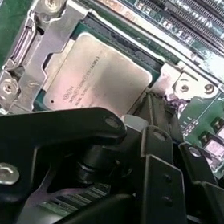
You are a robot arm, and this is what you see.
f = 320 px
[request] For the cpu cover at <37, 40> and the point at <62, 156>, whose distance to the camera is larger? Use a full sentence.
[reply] Of the cpu cover at <37, 40> and the point at <62, 156>, the more remote from the camera is the cpu cover at <37, 40>.
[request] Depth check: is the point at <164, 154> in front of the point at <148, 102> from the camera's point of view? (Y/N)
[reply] Y
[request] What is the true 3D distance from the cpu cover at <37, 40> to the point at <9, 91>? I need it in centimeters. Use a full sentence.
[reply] From the cpu cover at <37, 40> to the point at <9, 91> it is 3 cm.
